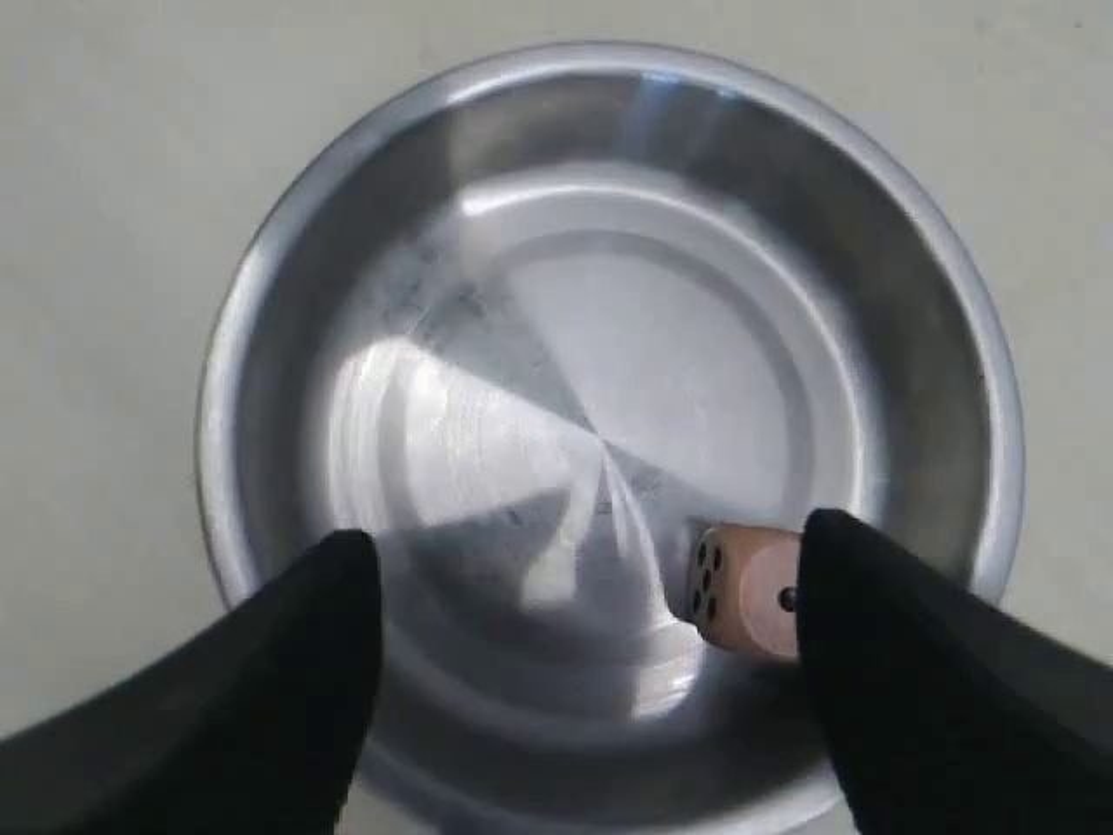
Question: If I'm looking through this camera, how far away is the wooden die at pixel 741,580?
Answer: 19.6 centimetres

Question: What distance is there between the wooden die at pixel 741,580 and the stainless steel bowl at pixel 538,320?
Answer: 9.0 centimetres

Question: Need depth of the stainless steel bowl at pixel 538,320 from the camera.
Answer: 24.0 centimetres

